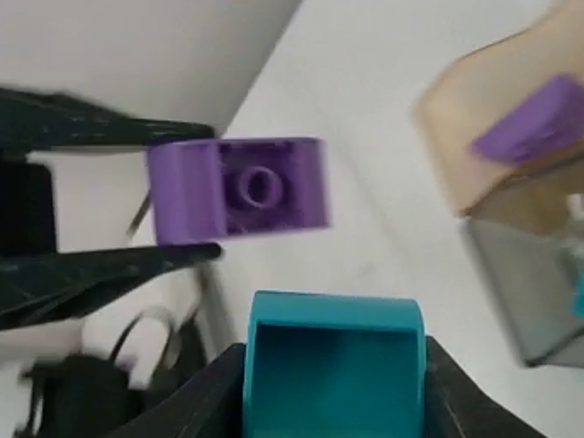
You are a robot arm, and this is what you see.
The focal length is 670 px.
**Question:** In a camera frame with z pointing forward, is the z-offset from the purple lego at pixel (218, 189) to the small teal lego at pixel (335, 362) positive or negative?
**Answer:** Negative.

**Question:** If the small teal lego at pixel (335, 362) drifted to the left in the image and the purple lego at pixel (218, 189) didn't move, would the two get closer horizontally?
**Answer:** Yes.

**Question:** Which fits the blank to make this true, farther from or closer to: 'the small teal lego at pixel (335, 362) is ___ the camera than the purple lego at pixel (218, 189)'?
**Answer:** Closer to.

**Question:** Starting your eye at the small teal lego at pixel (335, 362) in the image and moving it to the purple lego at pixel (218, 189), does your gaze move right or left?
**Answer:** Left.

